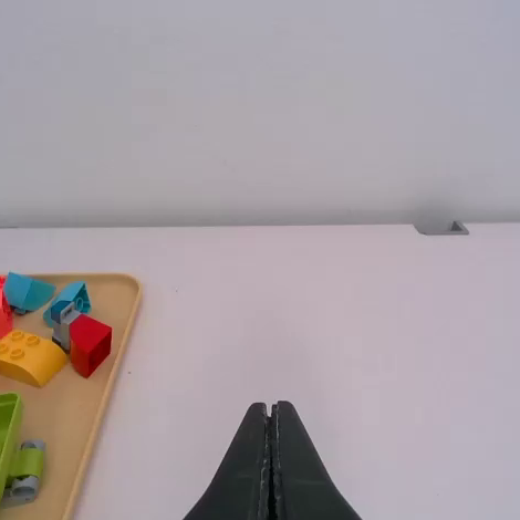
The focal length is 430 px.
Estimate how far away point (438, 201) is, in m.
0.587
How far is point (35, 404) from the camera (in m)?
0.324
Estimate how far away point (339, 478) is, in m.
0.278
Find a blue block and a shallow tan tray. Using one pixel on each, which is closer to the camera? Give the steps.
Blue block: pixel (28, 293), depth ≈ 40.3 cm
Shallow tan tray: pixel (62, 415), depth ≈ 31.5 cm
Compare the depths: 31.5 < 40.3
Closer: shallow tan tray
